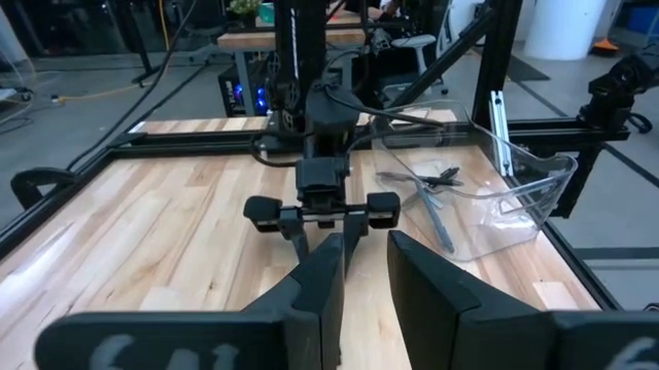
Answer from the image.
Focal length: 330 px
farthest of the spot at pixel (544, 300) and the spot at pixel (25, 242):
spot at pixel (25, 242)
the spot at pixel (53, 131) z-depth (meters):
3.06
the spot at pixel (76, 88) minus the spot at pixel (172, 244) depth (meters):
3.69
lens-to-spot at pixel (165, 25) distance (meters):
4.51
the spot at pixel (81, 124) range from camera (meters):
3.19
distance from the spot at pixel (25, 242) to the spot at pixel (165, 25) (meters):
5.00
